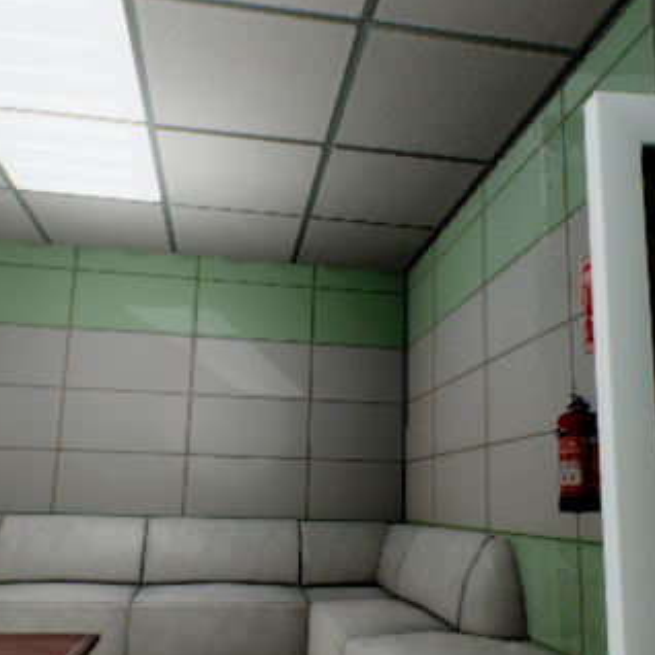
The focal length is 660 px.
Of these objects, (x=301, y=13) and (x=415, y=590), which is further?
(x=415, y=590)

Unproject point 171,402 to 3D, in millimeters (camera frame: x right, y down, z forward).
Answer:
(-1271, 636, 5380)

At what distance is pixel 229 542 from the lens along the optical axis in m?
4.95

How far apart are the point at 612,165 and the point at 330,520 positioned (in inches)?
180

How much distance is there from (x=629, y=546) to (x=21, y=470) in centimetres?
502

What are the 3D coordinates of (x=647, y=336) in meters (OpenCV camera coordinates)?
(0.54, 0.02, 1.10)

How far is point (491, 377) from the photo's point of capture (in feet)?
12.8

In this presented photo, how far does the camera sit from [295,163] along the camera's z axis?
4.15 meters

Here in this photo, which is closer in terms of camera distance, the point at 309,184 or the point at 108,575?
the point at 309,184

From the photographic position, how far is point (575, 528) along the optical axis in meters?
2.83

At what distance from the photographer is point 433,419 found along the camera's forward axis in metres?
4.92

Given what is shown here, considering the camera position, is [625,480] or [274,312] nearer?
[625,480]

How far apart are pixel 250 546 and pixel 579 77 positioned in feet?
12.5

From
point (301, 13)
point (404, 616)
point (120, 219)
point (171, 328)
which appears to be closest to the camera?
point (301, 13)

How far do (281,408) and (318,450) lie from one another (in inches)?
18.3

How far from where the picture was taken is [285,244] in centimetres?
539

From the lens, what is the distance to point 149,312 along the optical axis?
18.2 feet

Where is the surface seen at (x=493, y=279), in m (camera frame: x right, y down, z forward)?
(1.00, -0.28, 4.02)

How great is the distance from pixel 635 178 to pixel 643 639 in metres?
0.77

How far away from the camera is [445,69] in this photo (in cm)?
326

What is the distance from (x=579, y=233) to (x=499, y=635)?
76.3 inches

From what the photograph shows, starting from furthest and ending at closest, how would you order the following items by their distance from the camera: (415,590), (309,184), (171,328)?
(171,328) > (309,184) > (415,590)

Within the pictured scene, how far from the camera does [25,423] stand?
5159mm
